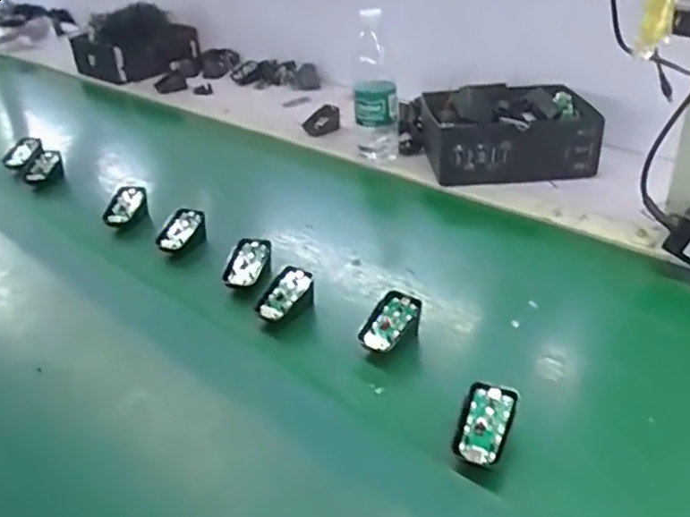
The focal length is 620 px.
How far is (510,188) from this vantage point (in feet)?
3.003

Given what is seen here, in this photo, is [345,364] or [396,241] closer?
[345,364]

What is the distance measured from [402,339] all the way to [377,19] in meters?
0.517

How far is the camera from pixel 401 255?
3.328 feet

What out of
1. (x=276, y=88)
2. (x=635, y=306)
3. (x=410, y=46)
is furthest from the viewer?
(x=276, y=88)

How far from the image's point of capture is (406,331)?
2.063 ft

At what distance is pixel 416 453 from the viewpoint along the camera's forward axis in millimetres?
566

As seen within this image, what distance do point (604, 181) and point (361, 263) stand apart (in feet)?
1.348

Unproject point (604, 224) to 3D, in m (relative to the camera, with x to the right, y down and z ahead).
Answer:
(0.335, -0.045, 0.787)

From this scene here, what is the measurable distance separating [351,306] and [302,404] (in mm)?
165

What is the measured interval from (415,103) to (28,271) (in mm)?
637

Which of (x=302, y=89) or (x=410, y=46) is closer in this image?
(x=410, y=46)

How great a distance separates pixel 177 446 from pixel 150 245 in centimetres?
39.3

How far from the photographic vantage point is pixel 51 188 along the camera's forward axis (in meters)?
1.116

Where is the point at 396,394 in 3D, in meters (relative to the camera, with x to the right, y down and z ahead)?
(0.048, 0.129, 0.589)

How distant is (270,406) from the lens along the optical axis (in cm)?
57.2

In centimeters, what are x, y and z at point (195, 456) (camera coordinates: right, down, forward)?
(-12.9, 17.2, 55.2)

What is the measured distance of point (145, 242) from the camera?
897 millimetres

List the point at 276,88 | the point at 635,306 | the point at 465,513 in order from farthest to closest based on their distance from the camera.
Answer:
the point at 276,88, the point at 635,306, the point at 465,513

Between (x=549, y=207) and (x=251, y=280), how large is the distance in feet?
1.340

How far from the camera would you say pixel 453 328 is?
64.1 centimetres

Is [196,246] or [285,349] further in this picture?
[196,246]

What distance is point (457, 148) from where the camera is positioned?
34.05 inches
